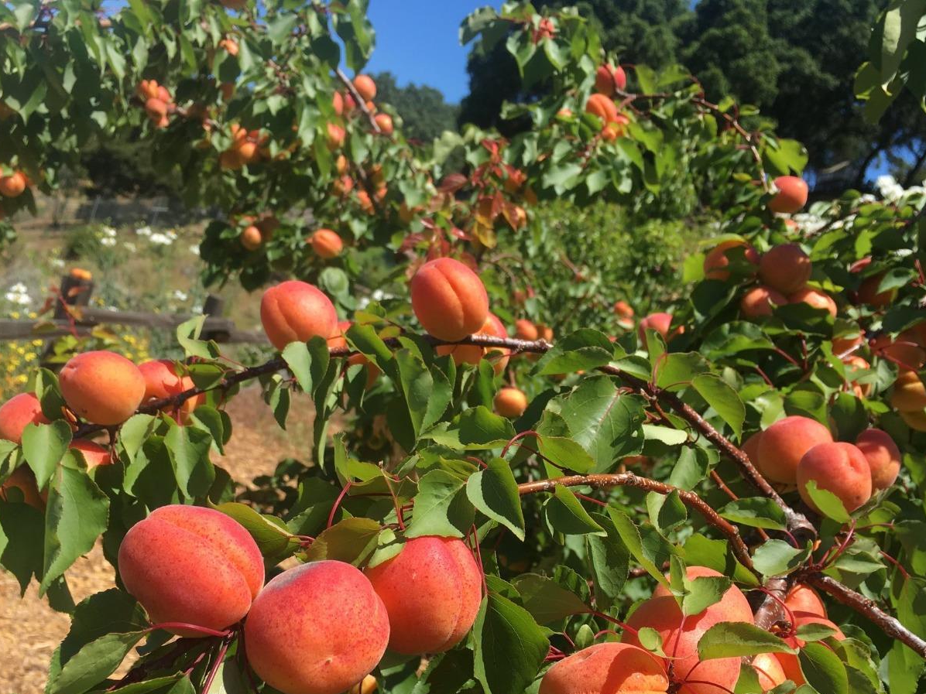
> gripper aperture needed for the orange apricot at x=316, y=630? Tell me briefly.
Best guess: 49 millimetres.
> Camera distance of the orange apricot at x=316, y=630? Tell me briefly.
Estimated at 318 millimetres.
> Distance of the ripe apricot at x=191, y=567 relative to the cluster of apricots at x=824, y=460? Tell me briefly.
Roughly 327 millimetres.
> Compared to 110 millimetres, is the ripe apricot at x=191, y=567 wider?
no
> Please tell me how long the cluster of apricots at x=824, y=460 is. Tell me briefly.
Looks like 86 millimetres.
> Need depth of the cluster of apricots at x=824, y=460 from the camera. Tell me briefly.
Close to 492 millimetres.
